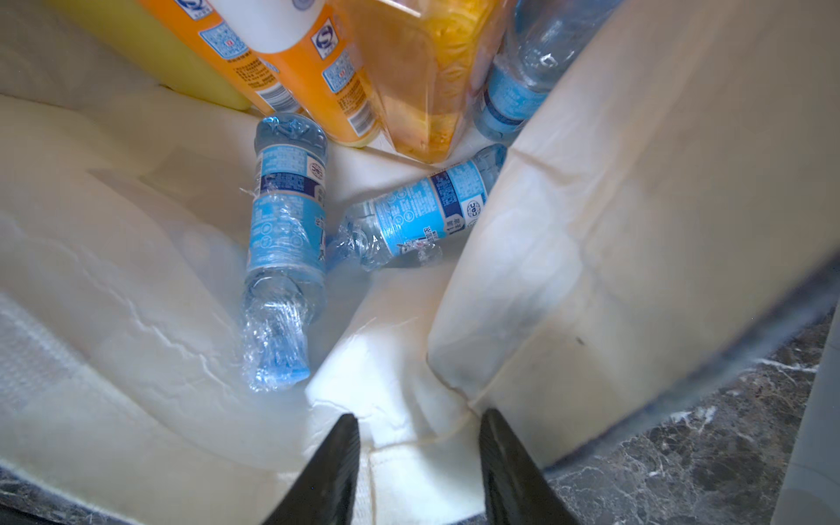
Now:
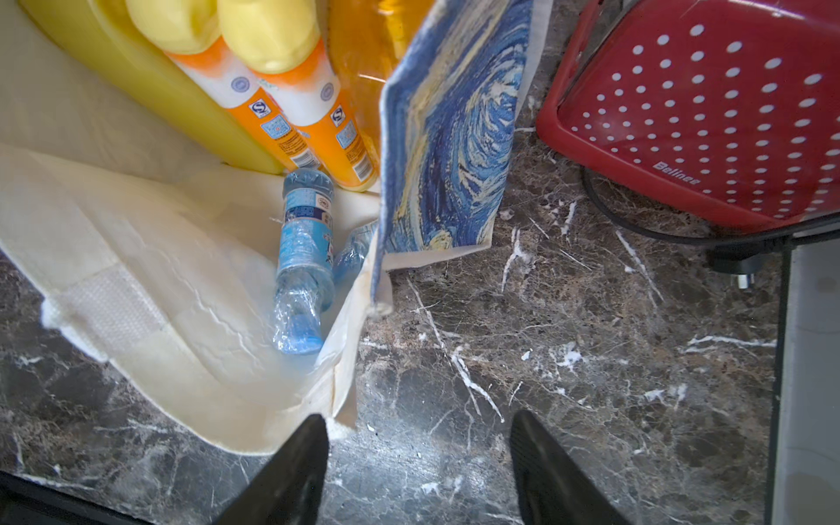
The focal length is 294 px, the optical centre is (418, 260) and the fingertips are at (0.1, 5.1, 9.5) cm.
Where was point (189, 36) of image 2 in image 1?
out of view
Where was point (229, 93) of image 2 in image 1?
out of view
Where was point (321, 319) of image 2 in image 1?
[309, 337]
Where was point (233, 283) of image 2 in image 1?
[188, 282]
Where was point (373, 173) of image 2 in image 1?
[376, 125]
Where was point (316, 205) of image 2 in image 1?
[307, 174]
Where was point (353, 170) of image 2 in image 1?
[348, 122]
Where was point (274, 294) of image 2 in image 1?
[243, 302]
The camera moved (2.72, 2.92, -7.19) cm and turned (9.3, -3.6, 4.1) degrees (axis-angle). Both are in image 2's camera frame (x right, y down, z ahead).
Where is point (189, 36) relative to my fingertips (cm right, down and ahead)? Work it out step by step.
In image 1: out of view, so can't triangulate
Depth ≈ 15.7 cm
Right of the camera ≈ -12.3 cm
Down from the camera ≈ -11.2 cm
From the fingertips = (right, down, depth) - fingertips = (-12.3, -11.2, 15.7) - (0.1, 5.1, 9.5) = (-12.4, -16.3, 6.2) cm
Would the fingertips close on that exact spot? no
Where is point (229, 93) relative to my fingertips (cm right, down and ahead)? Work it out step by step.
In image 1: out of view, so can't triangulate
Depth ≈ 19.8 cm
Right of the camera ≈ -12.8 cm
Down from the camera ≈ -10.5 cm
From the fingertips = (right, down, depth) - fingertips = (-12.8, -10.5, 19.8) - (0.1, 5.1, 9.5) = (-12.9, -15.6, 10.3) cm
Would the fingertips close on that exact spot? no
